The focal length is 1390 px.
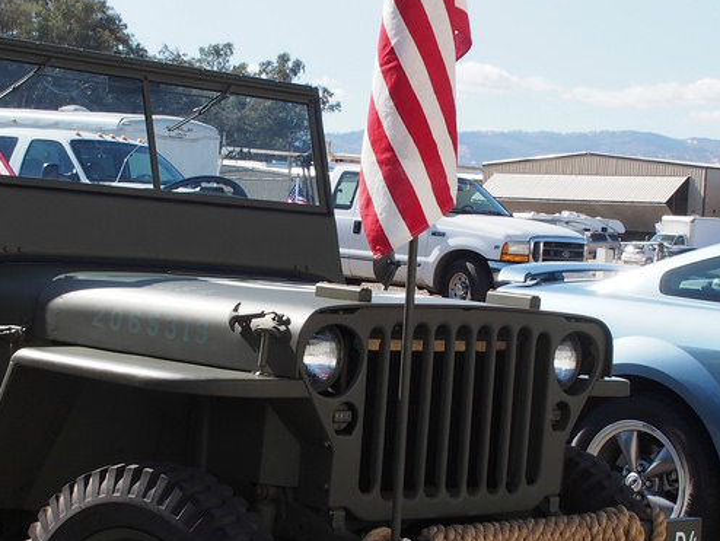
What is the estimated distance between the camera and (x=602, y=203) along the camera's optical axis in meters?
53.6

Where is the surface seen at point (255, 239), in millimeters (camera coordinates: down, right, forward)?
(-110, -376, 5002)

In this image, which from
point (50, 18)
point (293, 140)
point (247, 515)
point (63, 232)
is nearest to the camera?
point (247, 515)

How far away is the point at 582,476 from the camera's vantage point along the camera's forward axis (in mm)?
4060

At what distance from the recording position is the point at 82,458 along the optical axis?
3.82 meters

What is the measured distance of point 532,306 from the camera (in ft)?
12.5

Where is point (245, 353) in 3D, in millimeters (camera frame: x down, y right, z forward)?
(202, -279, 3374)

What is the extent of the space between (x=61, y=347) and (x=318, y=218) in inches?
67.8

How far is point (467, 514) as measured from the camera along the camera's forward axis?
3.67 metres

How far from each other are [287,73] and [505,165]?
1307cm

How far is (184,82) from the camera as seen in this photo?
4976mm

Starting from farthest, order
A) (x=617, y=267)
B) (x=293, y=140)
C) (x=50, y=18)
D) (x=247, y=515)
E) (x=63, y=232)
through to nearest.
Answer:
1. (x=50, y=18)
2. (x=617, y=267)
3. (x=293, y=140)
4. (x=63, y=232)
5. (x=247, y=515)

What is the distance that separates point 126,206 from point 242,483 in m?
1.42

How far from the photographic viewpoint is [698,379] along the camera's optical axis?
19.8ft

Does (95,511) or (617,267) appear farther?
(617,267)

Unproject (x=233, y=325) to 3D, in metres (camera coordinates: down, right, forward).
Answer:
(0.13, -0.31, 3.37)

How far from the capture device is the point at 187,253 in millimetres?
4747

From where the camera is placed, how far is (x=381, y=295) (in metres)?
4.09

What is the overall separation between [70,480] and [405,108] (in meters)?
1.39

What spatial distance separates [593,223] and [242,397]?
2294 centimetres

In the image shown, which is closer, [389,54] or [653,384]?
[389,54]

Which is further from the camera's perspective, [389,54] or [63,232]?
[63,232]

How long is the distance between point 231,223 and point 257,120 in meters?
0.54
